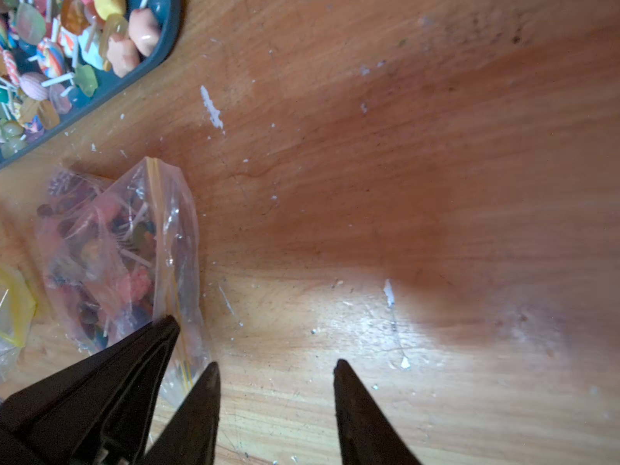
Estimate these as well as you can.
In this image, the depth of the spot at pixel [582, 70] is roughly 9.6 cm.
Measured from the camera, the spot at pixel [104, 160] is 20.2 cm away.
The picture puts the spot at pixel [567, 331] at a depth of 11.0 cm.
In camera coordinates, the spot at pixel [359, 181] has a depth of 12.8 cm.
The estimated depth of the spot at pixel [237, 41] from the camera is 13.9 cm.
